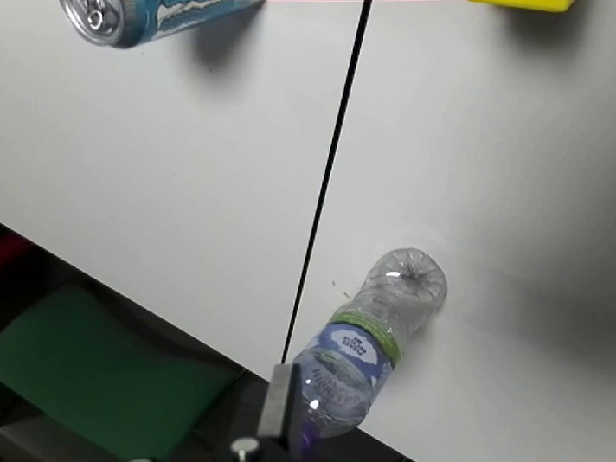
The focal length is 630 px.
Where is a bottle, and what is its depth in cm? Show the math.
Position in the image: (346, 362)
Edge pixels: (328, 324), (392, 368)
Apparent size = sqrt((392 - 328)**2 + (368 - 324)**2) = 78 px
Physical size ~ 6.1 cm
Depth = focal length * physical size / apparent size = 630 * 6.1 / 78 = 49.3 cm
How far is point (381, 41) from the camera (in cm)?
49.7
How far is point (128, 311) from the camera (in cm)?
130.0
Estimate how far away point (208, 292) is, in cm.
78.2
